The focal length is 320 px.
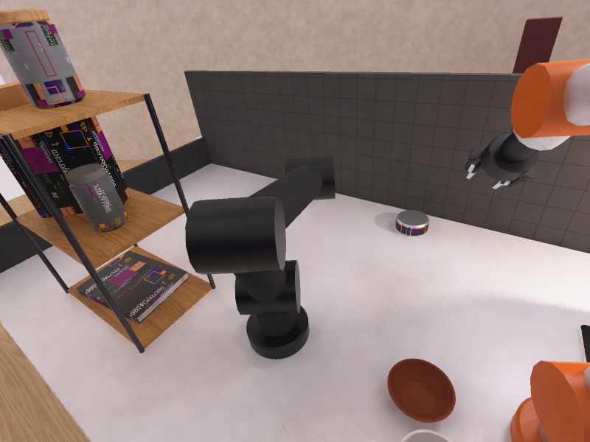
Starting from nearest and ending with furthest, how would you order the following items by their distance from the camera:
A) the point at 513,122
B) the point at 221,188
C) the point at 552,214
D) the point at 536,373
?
the point at 536,373 < the point at 513,122 < the point at 552,214 < the point at 221,188

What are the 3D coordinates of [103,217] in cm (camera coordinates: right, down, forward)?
(-34.4, -0.6, 56.8)

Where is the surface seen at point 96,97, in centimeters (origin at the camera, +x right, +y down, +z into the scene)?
(-33.5, -20.8, 53.2)

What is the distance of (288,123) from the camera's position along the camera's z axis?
1050 millimetres

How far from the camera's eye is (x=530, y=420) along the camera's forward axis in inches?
17.19

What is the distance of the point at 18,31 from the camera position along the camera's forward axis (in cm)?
43.3

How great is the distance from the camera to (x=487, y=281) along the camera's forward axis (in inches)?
27.22

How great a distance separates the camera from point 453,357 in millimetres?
558

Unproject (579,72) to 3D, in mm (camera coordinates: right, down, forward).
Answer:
(331, -173, 368)

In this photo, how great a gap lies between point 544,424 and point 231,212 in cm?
45.9

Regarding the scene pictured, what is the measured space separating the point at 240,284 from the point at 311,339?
0.651ft

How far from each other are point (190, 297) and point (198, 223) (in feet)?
1.434

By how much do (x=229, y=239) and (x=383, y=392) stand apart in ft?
1.255

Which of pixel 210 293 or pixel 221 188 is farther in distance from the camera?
pixel 221 188

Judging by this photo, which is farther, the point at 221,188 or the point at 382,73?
the point at 221,188

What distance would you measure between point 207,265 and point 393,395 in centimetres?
36.2

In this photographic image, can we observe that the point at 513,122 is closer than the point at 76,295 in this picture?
Yes

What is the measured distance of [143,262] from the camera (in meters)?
0.826

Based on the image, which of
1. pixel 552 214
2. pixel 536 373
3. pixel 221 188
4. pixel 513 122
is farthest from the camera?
pixel 221 188

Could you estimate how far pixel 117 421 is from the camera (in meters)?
0.527

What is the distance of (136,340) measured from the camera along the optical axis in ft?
2.004

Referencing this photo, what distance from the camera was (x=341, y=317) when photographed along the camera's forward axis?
2.140 feet

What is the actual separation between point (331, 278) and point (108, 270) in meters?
0.570
